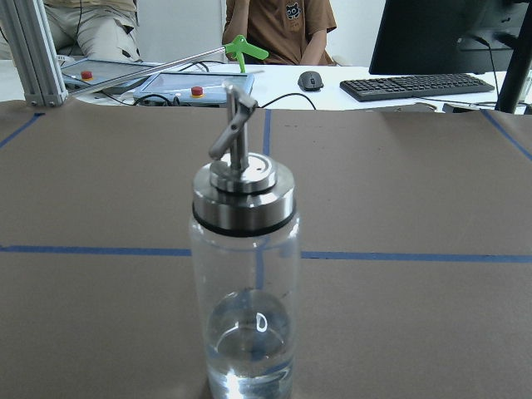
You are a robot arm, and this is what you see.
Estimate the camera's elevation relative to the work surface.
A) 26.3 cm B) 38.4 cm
A) 26.3 cm
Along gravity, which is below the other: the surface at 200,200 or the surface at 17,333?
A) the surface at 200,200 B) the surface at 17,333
B) the surface at 17,333
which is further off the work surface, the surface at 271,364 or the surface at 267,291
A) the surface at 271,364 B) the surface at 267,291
B) the surface at 267,291
